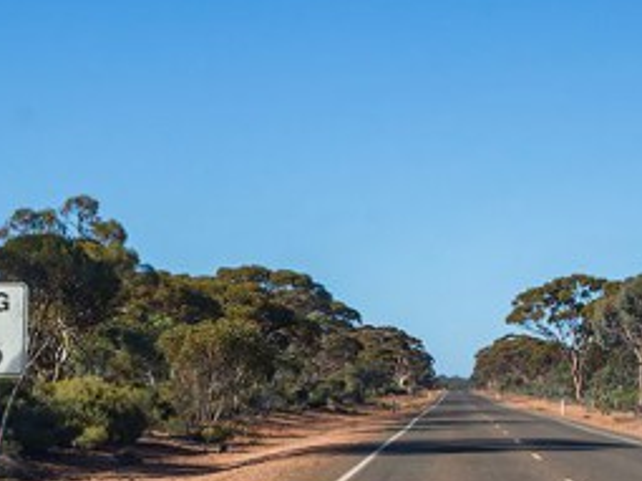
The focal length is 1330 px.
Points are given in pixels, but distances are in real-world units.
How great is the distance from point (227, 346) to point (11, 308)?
1182 inches

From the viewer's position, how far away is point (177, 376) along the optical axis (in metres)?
53.6

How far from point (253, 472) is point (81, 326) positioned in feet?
31.6

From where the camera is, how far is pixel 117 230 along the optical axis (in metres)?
60.2

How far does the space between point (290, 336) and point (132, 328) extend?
16381 mm

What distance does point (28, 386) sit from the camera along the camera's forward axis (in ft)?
123

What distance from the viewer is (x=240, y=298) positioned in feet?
226

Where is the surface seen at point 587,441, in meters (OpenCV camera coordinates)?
(8.15, 6.12, 41.10)

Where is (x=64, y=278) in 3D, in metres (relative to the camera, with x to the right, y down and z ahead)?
(-6.78, 0.98, 35.33)

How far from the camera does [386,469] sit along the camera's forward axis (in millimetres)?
28953

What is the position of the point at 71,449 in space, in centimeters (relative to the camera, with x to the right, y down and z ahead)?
(-658, 549, 3564)

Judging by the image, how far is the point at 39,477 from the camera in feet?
95.2

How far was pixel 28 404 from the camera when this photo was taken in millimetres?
32877

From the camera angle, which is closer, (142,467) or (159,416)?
(142,467)

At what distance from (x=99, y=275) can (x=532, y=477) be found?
594 inches

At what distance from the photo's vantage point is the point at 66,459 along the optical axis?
3366 cm

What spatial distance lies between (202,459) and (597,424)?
26646 mm

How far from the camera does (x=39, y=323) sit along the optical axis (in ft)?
123

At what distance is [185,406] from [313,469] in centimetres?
2702
